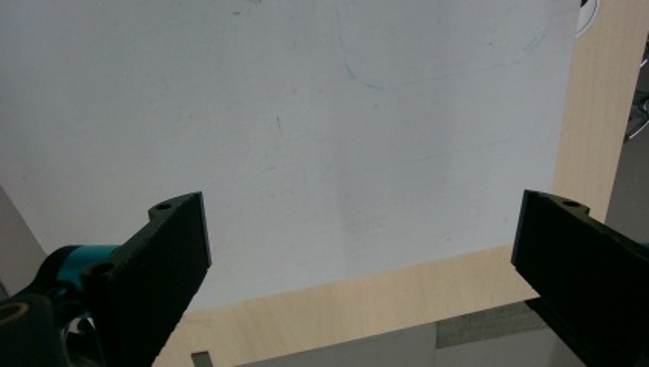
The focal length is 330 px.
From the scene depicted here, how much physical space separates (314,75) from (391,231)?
0.568 feet

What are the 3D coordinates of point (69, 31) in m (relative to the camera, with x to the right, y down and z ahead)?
(-0.184, -0.110, 0.239)

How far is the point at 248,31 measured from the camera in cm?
25.4

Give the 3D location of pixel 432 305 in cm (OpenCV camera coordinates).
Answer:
(13.6, 15.3, 41.5)

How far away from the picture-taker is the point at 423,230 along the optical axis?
348 mm

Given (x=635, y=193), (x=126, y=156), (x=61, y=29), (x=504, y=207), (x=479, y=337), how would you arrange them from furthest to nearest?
(x=479, y=337)
(x=635, y=193)
(x=504, y=207)
(x=126, y=156)
(x=61, y=29)

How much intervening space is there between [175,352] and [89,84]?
300 mm

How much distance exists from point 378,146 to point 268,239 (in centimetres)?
13.9

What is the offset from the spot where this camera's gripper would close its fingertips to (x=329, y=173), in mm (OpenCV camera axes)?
(-3, -15, 196)

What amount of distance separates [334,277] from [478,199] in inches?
6.74

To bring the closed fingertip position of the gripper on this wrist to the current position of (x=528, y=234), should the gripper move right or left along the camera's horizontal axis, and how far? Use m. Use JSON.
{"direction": "right", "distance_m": 0.049}

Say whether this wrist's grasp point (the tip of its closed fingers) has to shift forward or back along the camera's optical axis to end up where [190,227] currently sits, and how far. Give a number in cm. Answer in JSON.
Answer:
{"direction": "back", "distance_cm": 2.4}

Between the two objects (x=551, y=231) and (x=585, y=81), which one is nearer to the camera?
(x=551, y=231)

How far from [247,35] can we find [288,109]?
64 millimetres

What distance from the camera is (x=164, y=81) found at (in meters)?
0.260

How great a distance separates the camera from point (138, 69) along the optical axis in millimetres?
254

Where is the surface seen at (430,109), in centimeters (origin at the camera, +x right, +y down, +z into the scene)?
(9.6, -6.6, 29.7)

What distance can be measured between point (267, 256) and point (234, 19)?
8.48 inches

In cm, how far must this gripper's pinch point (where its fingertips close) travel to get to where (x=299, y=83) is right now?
18.7

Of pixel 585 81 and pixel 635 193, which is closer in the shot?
pixel 585 81

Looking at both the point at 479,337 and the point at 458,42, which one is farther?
the point at 479,337

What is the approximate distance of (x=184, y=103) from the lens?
10.56 inches

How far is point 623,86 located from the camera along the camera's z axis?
1.088 feet

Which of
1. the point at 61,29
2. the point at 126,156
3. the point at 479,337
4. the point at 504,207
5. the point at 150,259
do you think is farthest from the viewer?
the point at 479,337

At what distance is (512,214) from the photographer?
0.355m

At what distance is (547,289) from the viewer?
0.086 meters

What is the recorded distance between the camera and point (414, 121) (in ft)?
0.983
